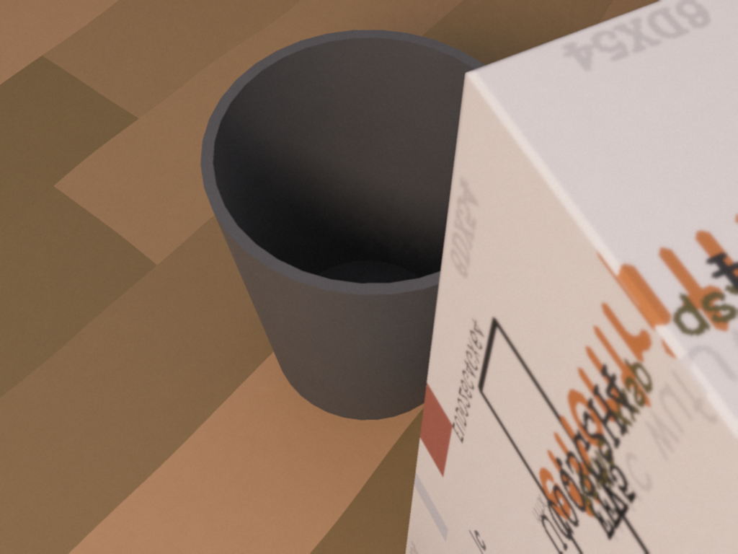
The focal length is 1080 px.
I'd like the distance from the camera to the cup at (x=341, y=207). 32.9 cm
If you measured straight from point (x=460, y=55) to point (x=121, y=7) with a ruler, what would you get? 18.7 cm
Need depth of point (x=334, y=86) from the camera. 29.4 cm
